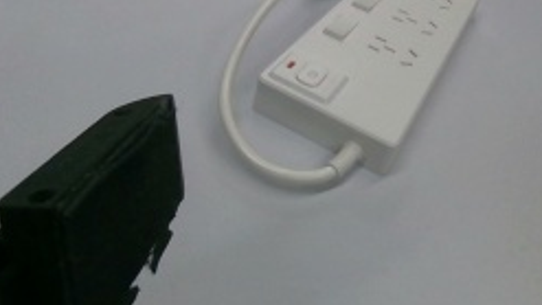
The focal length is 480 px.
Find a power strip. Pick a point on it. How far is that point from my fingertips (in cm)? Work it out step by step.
Where the fingertips would meet: at (379, 117), depth: about 11.4 cm
Power strip: at (345, 86), depth: about 27.3 cm
Ahead = object depth - fingertip depth = 27.3 - 11.4 = 15.9 cm
Right of the fingertips: about -0.6 cm
Down from the fingertips: about -0.7 cm
Total distance = sqrt(ahead^2 + right^2 + down^2) = sqrt(15.9^2 + (-0.6)^2 + (-0.7)^2) = 15.9 cm
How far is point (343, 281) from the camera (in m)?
0.211
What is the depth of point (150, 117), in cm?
8.3
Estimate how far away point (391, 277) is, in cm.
21.7
